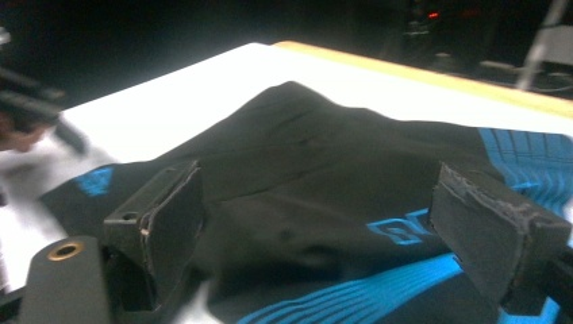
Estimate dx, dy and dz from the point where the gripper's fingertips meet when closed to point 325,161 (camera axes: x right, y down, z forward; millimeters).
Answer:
(29, -7, 177)

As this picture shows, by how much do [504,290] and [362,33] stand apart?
155.1 cm

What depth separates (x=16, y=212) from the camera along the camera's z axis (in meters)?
0.287

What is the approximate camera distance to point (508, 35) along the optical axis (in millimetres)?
1566

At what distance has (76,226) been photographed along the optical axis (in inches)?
10.12

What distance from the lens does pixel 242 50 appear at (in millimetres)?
624

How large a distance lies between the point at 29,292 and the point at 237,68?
0.535m

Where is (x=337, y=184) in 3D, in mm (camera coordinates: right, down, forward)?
(46, 20, 264)

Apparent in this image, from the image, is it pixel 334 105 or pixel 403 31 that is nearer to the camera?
pixel 334 105

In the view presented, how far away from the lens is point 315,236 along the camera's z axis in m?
0.221

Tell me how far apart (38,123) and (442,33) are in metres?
2.021

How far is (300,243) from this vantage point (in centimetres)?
21.7

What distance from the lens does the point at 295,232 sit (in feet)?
0.737

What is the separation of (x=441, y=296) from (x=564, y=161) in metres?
0.171

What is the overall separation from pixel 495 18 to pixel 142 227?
1.826 meters

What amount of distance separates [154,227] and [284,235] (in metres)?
0.166

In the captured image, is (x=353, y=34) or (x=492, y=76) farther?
(x=492, y=76)

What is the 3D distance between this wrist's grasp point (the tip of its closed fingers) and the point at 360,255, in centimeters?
12.0

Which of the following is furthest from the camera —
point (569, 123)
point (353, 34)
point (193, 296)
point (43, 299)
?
point (353, 34)

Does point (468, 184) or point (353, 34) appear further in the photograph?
point (353, 34)

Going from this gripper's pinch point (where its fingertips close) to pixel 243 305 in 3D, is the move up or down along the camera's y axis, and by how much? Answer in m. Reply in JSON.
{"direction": "down", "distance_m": 0.083}

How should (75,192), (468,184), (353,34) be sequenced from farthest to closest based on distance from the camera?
(353,34) > (75,192) > (468,184)

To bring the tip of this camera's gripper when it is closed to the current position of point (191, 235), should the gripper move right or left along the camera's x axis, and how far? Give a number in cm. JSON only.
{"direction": "left", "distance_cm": 3.6}

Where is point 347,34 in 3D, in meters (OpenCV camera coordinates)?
(0.299, -0.614, 1.411)

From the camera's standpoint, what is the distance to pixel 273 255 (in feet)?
0.680

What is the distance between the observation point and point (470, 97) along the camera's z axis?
0.389m

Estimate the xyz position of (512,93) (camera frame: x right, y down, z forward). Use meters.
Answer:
(0.333, -0.100, 0.428)
